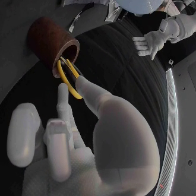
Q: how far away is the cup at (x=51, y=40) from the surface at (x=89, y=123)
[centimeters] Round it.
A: about 46 cm
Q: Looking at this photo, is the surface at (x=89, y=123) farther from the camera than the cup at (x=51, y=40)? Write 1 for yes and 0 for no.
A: 1
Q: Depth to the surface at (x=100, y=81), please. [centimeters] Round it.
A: about 73 cm
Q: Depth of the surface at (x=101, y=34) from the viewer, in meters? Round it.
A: about 0.97 m
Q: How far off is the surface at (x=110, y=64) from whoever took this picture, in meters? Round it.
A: about 0.86 m
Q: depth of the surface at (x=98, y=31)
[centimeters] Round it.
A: about 97 cm
